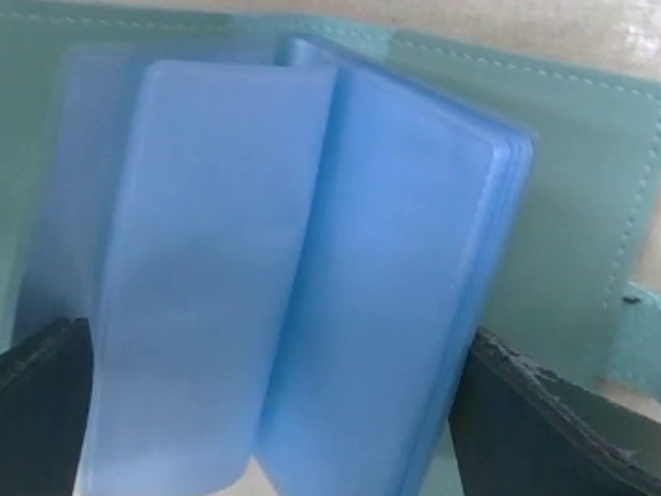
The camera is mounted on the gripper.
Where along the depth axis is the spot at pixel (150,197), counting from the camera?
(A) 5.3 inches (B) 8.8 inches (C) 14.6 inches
A
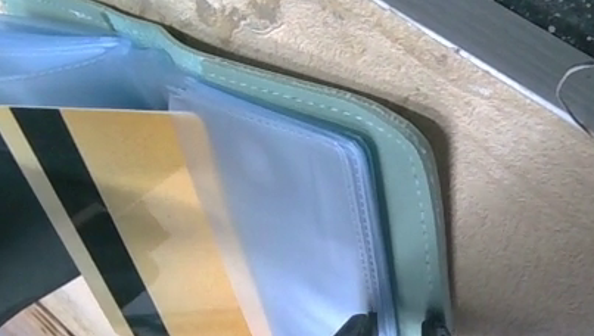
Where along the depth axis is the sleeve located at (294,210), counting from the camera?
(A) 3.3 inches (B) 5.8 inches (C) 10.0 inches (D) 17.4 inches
B
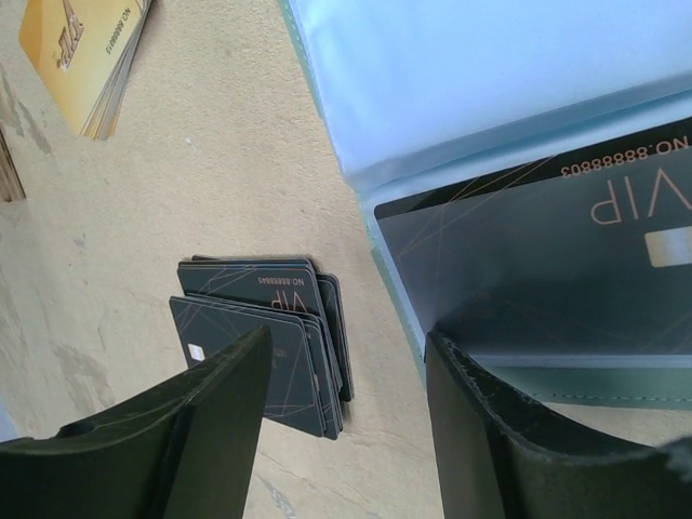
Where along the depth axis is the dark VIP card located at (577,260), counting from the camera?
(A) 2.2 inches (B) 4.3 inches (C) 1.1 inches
B
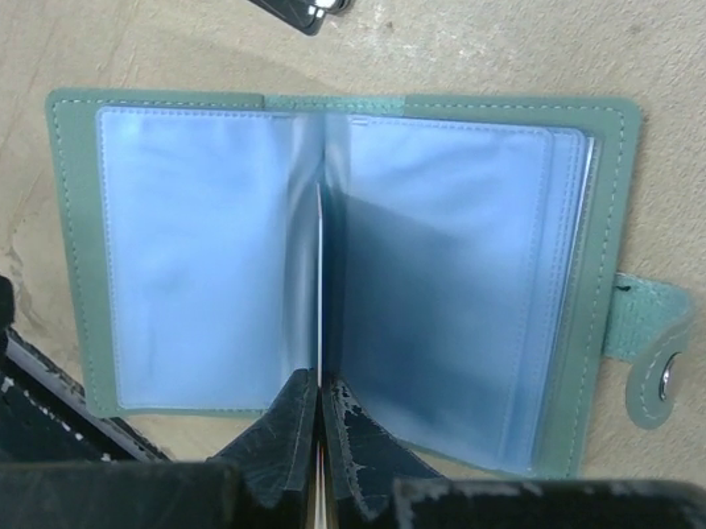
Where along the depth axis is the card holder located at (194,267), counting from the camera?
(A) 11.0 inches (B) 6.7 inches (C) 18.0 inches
B
